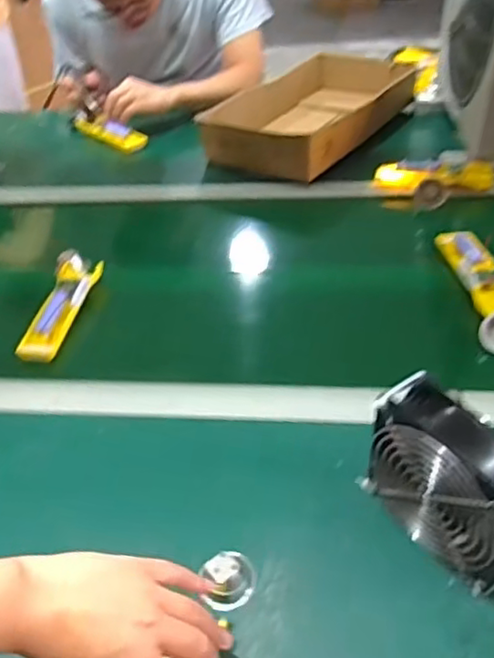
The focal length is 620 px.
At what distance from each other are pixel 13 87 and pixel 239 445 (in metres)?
1.41

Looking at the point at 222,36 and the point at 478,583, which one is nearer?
the point at 478,583

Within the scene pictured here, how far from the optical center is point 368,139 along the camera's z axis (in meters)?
1.07

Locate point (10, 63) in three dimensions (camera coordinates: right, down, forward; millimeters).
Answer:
(-609, -685, 1557)

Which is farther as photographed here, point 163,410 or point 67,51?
point 67,51

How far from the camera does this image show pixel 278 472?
562 millimetres

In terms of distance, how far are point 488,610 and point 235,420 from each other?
25.3 centimetres

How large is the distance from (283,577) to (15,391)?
1.091ft

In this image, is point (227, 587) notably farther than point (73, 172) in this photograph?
No

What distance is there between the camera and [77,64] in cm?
126.8

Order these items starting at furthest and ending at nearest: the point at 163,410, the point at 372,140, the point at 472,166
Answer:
the point at 372,140
the point at 472,166
the point at 163,410

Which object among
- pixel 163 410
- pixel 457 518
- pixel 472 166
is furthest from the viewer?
pixel 472 166

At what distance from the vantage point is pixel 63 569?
379mm

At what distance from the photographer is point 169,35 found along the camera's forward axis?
1252 millimetres

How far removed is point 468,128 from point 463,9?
0.17 metres

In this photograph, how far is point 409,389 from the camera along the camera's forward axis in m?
0.47

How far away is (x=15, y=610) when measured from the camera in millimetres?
351

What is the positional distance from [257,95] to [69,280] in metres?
0.50

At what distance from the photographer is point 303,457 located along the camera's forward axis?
563mm

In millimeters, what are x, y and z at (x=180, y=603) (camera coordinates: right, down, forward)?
(-41, 168, 386)

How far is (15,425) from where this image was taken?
1.972 feet

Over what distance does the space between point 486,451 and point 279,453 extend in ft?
0.62

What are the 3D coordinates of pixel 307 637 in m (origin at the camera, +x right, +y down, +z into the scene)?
(0.043, 0.223, 0.460)
